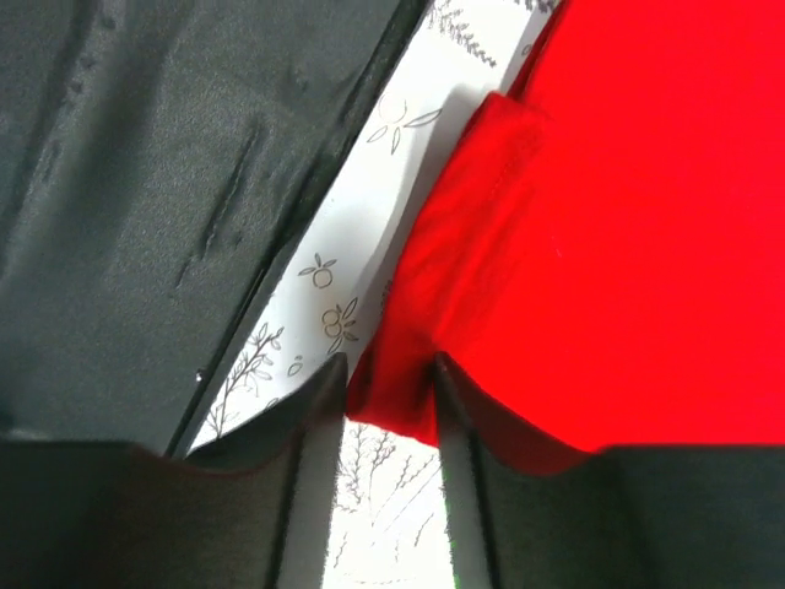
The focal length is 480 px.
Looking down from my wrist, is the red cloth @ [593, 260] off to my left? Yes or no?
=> No
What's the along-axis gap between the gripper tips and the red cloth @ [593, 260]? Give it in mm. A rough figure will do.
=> About 21 millimeters.
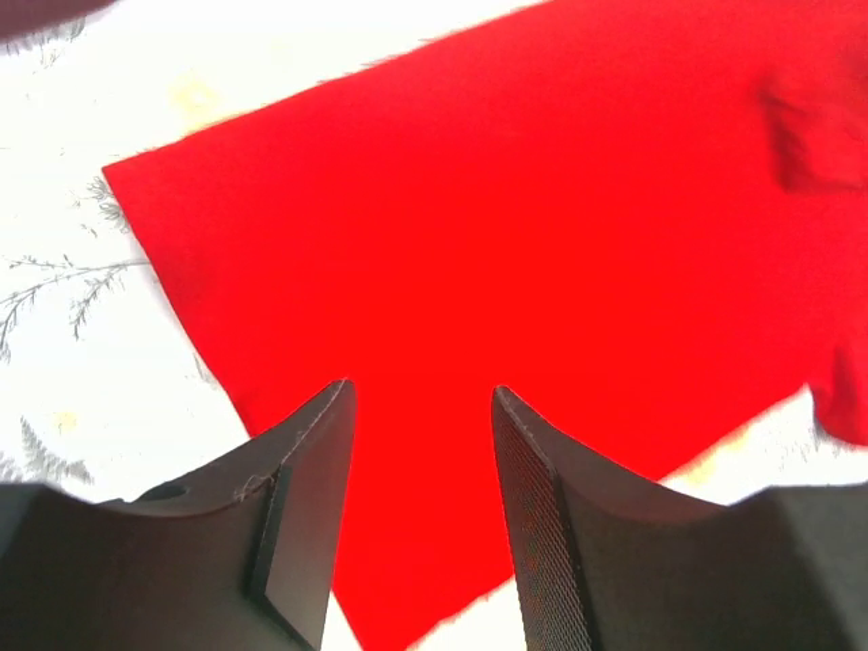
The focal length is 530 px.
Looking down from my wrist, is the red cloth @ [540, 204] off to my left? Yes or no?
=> No
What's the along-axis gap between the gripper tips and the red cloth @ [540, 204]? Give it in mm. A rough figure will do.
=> About 174 millimeters.
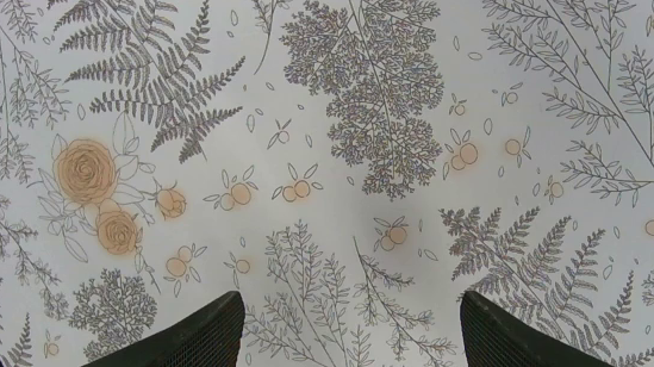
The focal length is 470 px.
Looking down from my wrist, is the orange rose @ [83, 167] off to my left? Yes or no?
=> Yes
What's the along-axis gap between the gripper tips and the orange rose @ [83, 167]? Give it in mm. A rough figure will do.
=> About 134 millimeters.
